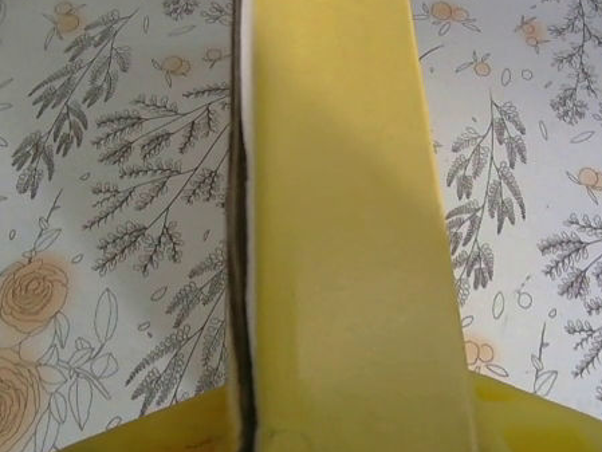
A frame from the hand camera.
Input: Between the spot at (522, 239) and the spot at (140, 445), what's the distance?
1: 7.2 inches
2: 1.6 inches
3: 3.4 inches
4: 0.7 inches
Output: 1
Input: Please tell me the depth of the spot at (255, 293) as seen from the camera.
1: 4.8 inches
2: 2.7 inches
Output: 2
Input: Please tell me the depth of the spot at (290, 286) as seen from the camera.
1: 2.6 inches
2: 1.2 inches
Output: 1
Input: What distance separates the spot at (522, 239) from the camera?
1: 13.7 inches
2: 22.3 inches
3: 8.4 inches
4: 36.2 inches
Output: 3
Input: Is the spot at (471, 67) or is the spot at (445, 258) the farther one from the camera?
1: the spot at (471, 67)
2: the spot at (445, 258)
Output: 1
